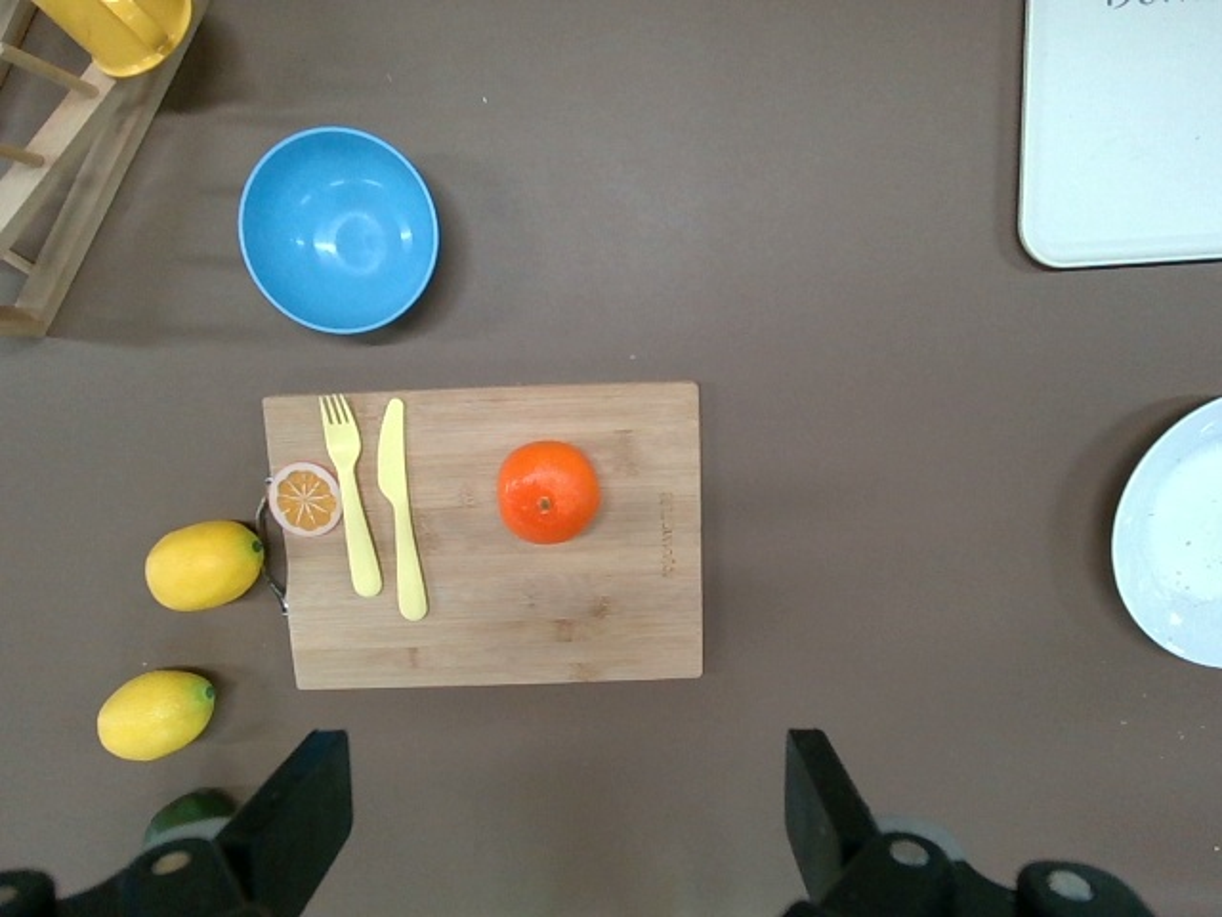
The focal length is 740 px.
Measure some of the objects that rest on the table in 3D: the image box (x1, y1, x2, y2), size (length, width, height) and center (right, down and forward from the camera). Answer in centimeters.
- yellow lemon: [145, 520, 263, 611], [7.5, 6.1, 5.5], [-30.0, 7.6, 56.0] cm
- blue bowl: [239, 126, 439, 334], [13.3, 12.8, 4.7], [-18.8, -15.8, 52.8] cm
- yellow lemon: [97, 671, 216, 760], [7.6, 6.0, 5.4], [-35.0, 19.4, 58.0] cm

